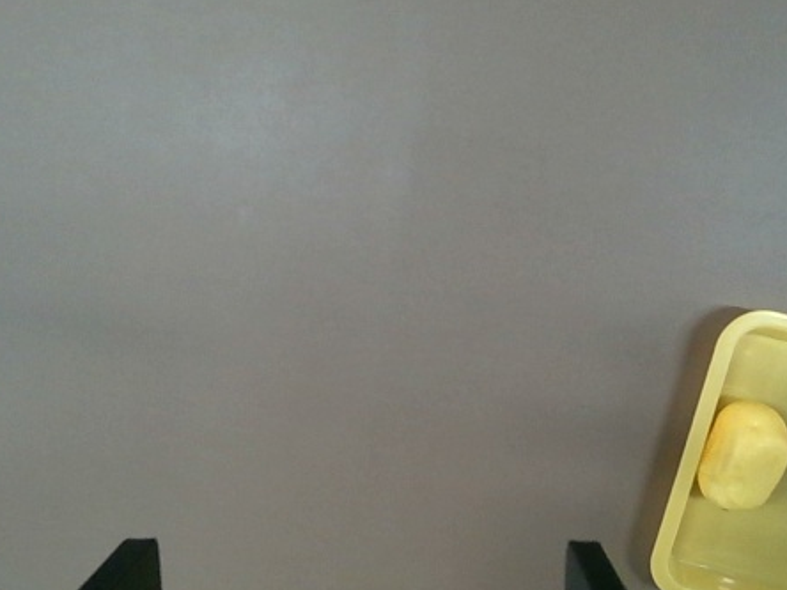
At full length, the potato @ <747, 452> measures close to 9 cm.
